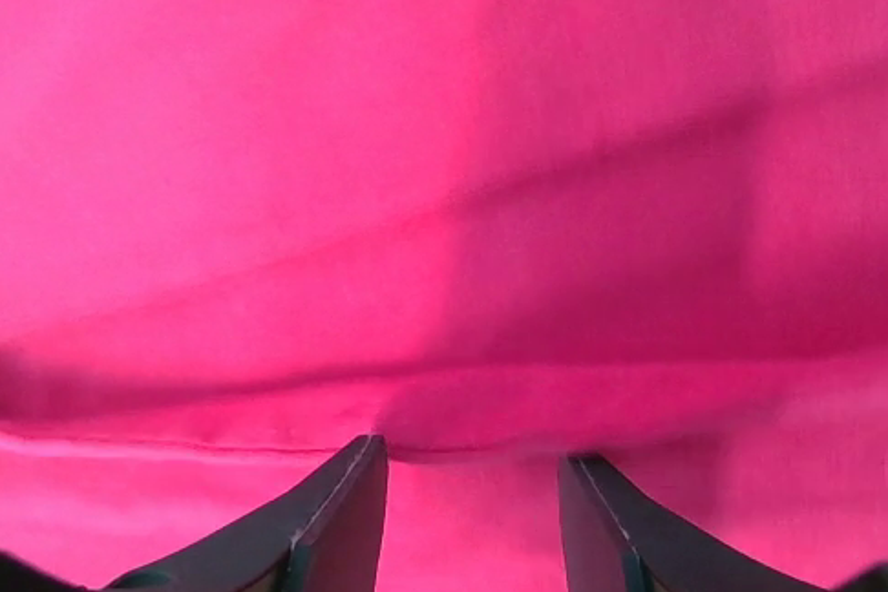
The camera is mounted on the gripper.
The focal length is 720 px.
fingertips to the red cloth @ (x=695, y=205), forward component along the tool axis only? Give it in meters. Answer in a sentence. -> The red cloth @ (x=695, y=205) lies ahead of the gripper tips, along the gripper axis, by 0.021 m.
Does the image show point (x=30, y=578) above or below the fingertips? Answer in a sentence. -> Point (x=30, y=578) appears below the fingertips in the image.
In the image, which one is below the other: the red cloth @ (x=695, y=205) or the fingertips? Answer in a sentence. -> In the image, the fingertips are below the red cloth @ (x=695, y=205).
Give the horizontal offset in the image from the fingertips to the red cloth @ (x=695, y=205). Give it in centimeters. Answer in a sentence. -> Centering the tool tip on the red cloth @ (x=695, y=205) calls for a sideways translation of 4.0 cm right.
